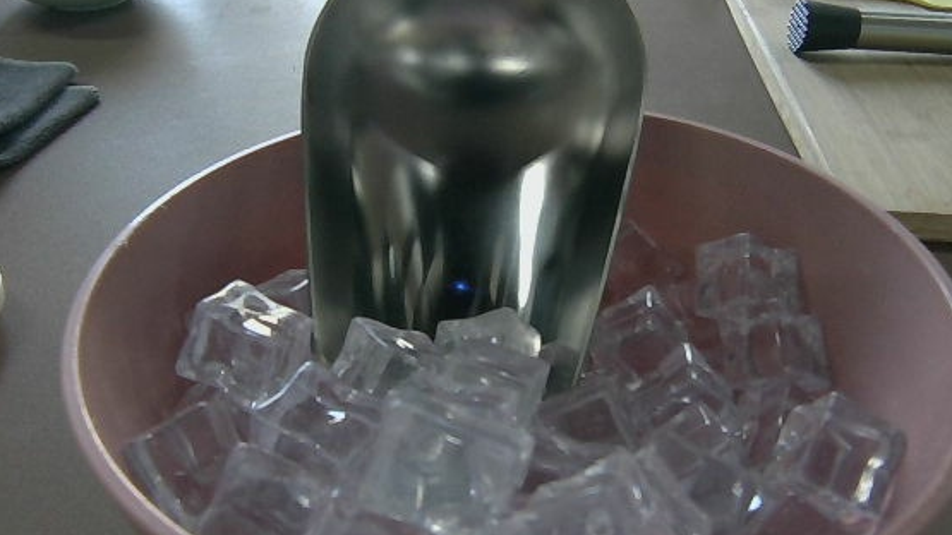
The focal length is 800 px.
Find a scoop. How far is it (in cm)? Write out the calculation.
Pixel: (472, 83)
Edges: (306, 142), (636, 135)
Size in the image = √((636 - 306)² + (142 - 135)²) = 330 px
Physical size ≈ 9.3 cm
Distance = focal length × physical size / size in the image = 800 × 9.3 / 330 = 22.5 cm
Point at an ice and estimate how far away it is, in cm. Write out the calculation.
Pixel: (270, 527)
Edges: (218, 483), (303, 534)
Size in the image = √((303 - 218)² + (534 - 483)²) = 99 px
Physical size ≈ 2.1 cm
Distance = focal length × physical size / size in the image = 800 × 2.1 / 99 = 17.0 cm
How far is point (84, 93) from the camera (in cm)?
46.0
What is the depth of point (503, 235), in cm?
22.2
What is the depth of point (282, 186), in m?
0.260
